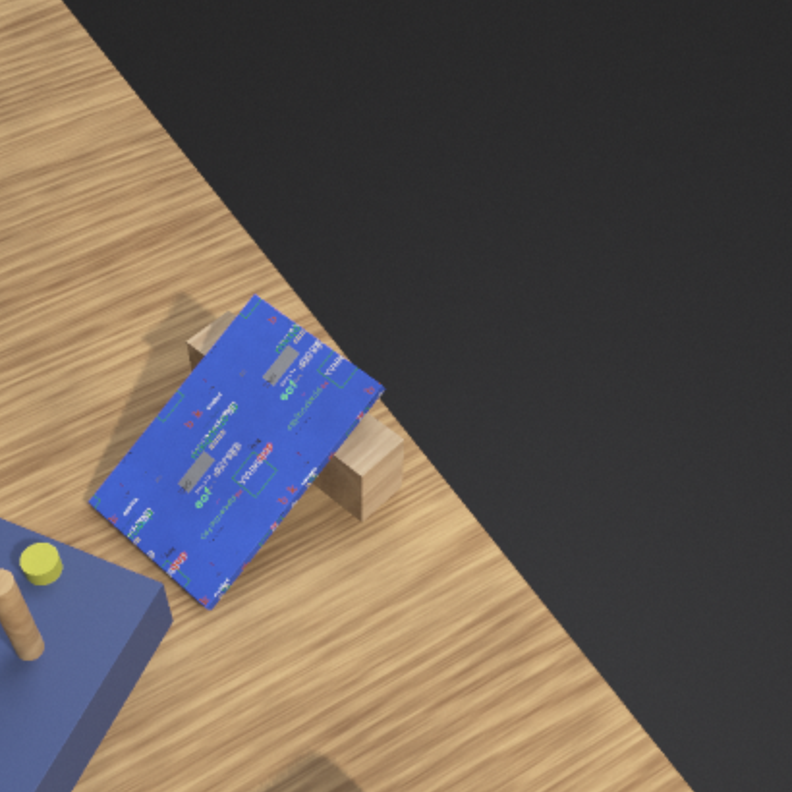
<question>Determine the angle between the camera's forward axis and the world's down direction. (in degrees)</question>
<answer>39</answer>
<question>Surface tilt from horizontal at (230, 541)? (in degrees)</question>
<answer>25</answer>
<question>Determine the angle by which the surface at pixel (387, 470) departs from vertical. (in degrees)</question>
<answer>1</answer>
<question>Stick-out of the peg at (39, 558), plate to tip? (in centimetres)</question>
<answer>1.0</answer>
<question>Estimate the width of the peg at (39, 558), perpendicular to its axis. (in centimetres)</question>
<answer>1.9</answer>
